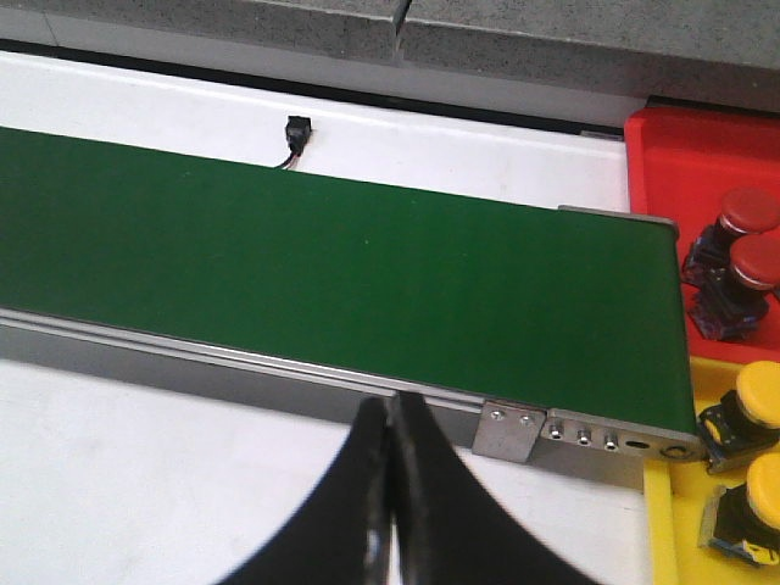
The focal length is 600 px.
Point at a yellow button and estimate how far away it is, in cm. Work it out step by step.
Pixel: (759, 377)
Endpoints: (758, 361), (758, 421)
Size in pixels = 421 - 361 = 60 px
True size ~ 3.2 cm
Depth = focal length * true size / size in pixels = 600 * 3.2 / 60 = 32.0 cm
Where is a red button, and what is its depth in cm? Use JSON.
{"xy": [751, 210], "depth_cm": 38.8}
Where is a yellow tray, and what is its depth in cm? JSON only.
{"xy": [678, 490], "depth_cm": 35.4}
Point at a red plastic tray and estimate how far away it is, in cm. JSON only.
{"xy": [689, 155], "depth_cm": 52.8}
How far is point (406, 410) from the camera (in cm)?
10.4
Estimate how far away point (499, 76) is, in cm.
52.0
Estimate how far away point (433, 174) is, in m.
0.52
